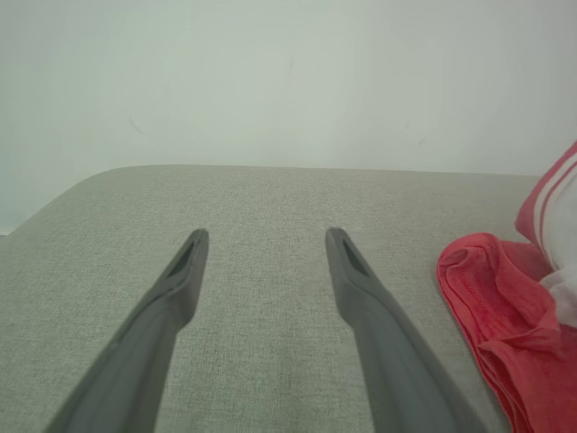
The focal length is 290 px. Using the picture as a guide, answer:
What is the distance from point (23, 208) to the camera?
69.1 cm

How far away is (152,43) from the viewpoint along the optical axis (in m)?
0.525

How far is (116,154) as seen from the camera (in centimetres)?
62.5

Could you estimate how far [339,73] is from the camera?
56.1 centimetres

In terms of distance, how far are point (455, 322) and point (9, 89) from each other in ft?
2.799

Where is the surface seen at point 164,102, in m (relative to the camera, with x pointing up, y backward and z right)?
(0.230, -0.576, -0.248)

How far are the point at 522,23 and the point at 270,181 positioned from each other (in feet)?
1.731

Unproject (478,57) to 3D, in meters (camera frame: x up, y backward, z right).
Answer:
(0.287, -0.553, 0.341)

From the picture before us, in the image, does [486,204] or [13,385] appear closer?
[13,385]

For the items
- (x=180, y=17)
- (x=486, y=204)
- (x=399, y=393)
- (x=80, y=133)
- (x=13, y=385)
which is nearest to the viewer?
(x=399, y=393)

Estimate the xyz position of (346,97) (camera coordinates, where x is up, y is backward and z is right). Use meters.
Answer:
(0.230, -0.583, 0.111)

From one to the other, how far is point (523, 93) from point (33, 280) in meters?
0.814

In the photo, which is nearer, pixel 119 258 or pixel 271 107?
pixel 119 258

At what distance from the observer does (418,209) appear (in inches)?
13.63

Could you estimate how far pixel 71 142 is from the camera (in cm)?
60.9

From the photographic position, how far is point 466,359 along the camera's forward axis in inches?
7.67

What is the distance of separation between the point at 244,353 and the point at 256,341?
12 mm

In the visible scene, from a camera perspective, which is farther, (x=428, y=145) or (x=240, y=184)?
(x=428, y=145)

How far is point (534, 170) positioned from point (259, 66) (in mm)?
621

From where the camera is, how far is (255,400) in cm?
16.9

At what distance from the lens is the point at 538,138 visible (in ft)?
2.065

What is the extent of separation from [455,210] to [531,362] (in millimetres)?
201

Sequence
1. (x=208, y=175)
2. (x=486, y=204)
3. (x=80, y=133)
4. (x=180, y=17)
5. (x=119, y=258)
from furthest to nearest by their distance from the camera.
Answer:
1. (x=80, y=133)
2. (x=180, y=17)
3. (x=208, y=175)
4. (x=486, y=204)
5. (x=119, y=258)
